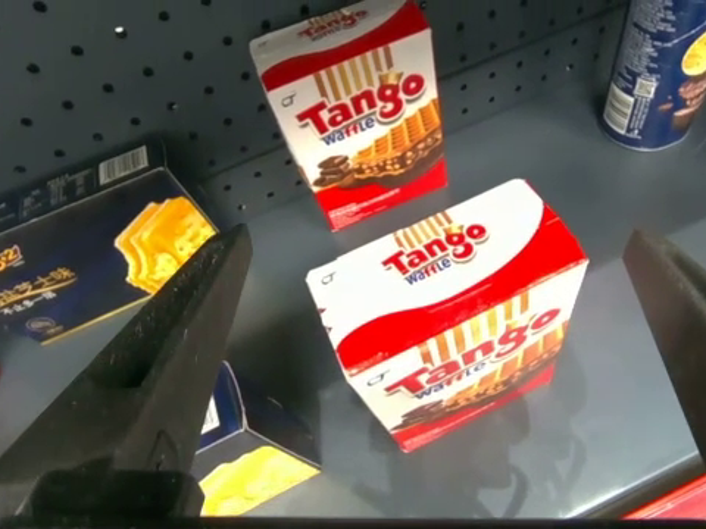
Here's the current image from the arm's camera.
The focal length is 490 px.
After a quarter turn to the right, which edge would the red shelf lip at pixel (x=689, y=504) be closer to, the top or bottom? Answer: bottom
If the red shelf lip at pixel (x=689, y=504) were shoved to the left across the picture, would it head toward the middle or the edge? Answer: the middle
